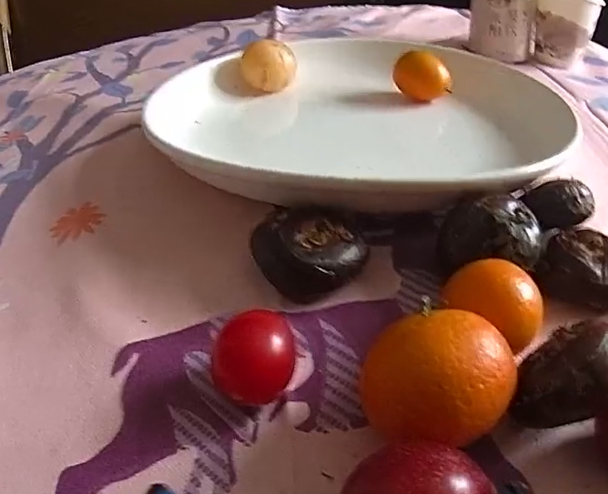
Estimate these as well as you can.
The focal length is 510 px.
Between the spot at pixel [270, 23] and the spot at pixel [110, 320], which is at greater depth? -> The spot at pixel [270, 23]
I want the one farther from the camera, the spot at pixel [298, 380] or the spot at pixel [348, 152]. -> The spot at pixel [348, 152]
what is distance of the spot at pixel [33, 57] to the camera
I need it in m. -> 1.041 m
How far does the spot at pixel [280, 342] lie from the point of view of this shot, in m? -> 0.157 m
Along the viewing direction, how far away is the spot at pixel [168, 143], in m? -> 0.235 m
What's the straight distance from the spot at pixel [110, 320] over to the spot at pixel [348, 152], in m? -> 0.159 m
